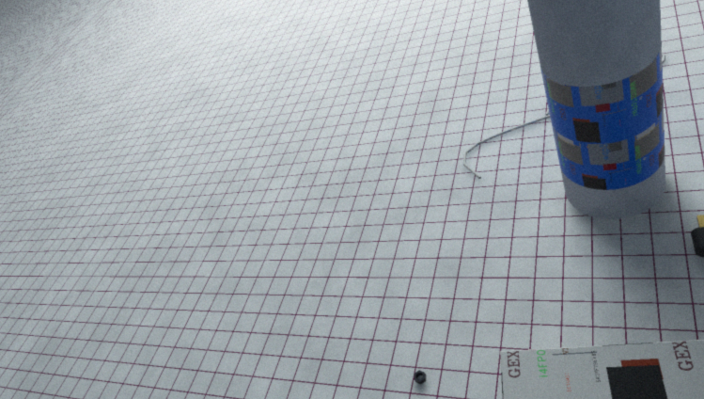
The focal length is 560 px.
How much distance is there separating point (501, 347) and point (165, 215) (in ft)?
1.734

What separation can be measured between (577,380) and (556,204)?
247 millimetres

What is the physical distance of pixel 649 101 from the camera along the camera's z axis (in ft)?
1.448

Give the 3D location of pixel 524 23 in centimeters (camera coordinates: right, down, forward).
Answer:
(24.3, -25.0, 80.1)

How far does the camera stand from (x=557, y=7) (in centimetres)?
39.2

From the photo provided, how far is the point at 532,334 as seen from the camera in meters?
0.479

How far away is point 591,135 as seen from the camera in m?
0.463

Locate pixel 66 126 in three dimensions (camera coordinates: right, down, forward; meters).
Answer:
(-0.620, -0.158, 1.201)

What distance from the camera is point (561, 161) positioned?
0.521 metres

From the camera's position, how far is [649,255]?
0.488 m

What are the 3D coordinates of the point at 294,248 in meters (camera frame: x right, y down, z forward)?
(-0.068, 0.058, 0.662)

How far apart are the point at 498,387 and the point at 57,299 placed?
615 mm

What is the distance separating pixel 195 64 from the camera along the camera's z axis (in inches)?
45.67

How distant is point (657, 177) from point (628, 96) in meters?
0.109

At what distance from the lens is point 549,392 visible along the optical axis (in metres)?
0.349

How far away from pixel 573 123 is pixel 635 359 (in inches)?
7.82

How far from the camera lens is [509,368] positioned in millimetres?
368
